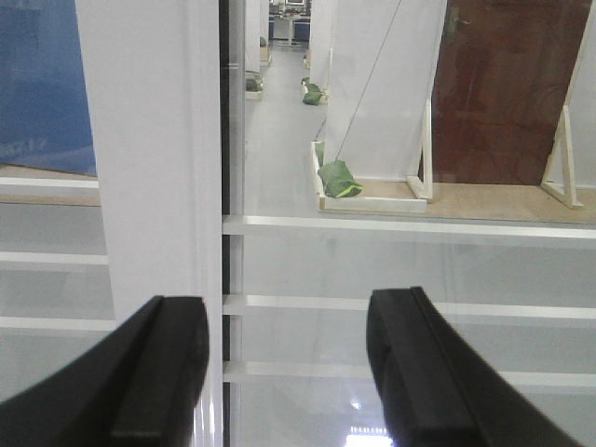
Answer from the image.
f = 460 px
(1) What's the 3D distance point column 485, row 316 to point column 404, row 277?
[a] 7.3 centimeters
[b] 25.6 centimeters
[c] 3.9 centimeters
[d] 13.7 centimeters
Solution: a
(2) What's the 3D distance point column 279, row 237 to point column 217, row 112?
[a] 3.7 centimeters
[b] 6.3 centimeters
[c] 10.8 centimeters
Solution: c
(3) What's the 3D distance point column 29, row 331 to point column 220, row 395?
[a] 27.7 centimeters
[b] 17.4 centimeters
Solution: b
